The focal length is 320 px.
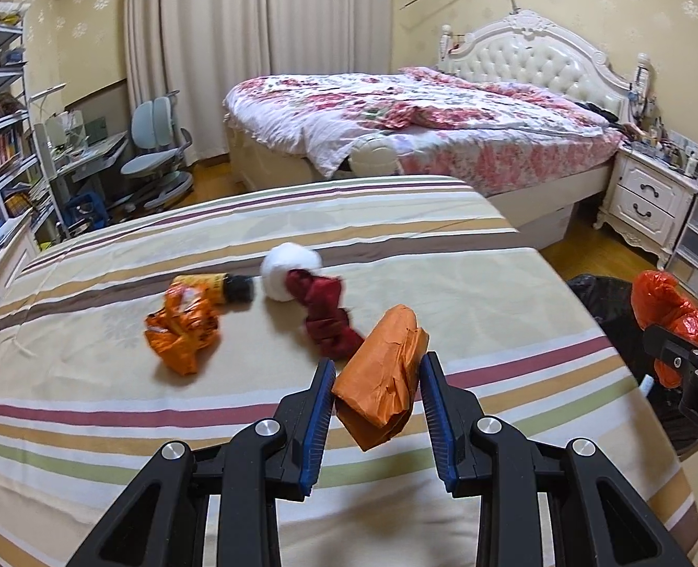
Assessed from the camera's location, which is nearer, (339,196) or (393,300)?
(393,300)

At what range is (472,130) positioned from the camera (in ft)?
2.437

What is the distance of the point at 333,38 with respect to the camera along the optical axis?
231.1 centimetres

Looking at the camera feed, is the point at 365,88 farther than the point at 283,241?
Yes

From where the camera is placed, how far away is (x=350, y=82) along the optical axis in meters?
1.817

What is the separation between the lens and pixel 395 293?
23.9 centimetres

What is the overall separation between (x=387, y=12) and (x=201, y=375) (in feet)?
11.535

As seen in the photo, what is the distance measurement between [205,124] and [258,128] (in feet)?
5.770

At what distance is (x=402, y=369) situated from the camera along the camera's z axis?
0.356 feet

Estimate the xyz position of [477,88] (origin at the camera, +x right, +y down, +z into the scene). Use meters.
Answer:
(0.794, -1.262, 1.660)

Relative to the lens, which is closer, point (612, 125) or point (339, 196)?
point (339, 196)

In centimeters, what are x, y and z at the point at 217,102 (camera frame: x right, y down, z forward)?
(-114.0, -150.8, 222.1)

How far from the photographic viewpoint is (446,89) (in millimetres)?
1436

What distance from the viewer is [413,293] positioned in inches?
9.35

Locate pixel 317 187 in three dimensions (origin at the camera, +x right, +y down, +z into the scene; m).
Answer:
(-0.042, -0.125, 0.405)

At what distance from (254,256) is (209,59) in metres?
2.666

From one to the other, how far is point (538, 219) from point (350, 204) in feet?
3.723

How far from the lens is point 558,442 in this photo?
0.134 meters

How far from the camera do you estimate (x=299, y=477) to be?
0.063 meters

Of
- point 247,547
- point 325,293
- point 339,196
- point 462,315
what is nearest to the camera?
point 247,547

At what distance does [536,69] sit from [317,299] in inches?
98.87

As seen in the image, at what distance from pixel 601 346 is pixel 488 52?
274.2 centimetres

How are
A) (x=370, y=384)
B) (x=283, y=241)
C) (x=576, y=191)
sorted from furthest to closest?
1. (x=576, y=191)
2. (x=283, y=241)
3. (x=370, y=384)
